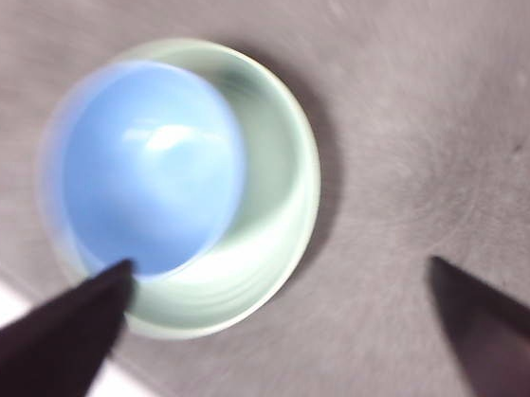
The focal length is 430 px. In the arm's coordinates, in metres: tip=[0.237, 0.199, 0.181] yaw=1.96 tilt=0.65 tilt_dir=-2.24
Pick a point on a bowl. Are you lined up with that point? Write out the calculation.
Bowl: at (146, 171)
Where the gripper would land, going straight down: (369, 260)
Offset right in the image: about -0.155 m
Offset up in the image: about 0.062 m
Image right, in the arm's axes = (cos(yaw), sin(yaw)) = (cos(1.96), sin(1.96)) = (-0.379, 0.925)
Image up, in the arm's axes = (-sin(yaw), cos(yaw)) = (-0.925, -0.379)
Move = offset right * image right + offset up * image up = -0.155 * (-0.379, 0.925) + 0.062 * (-0.925, -0.379) = (0.001, -0.167) m
Target = tip + move = (0.237, 0.199) + (0.001, -0.167) = (0.238, 0.032) m
Length of the move = sqrt(0.001^2 + (-0.167)^2) = 0.167 m
Lined up (within 0.02 m)? 0.167 >= 0.02, so no
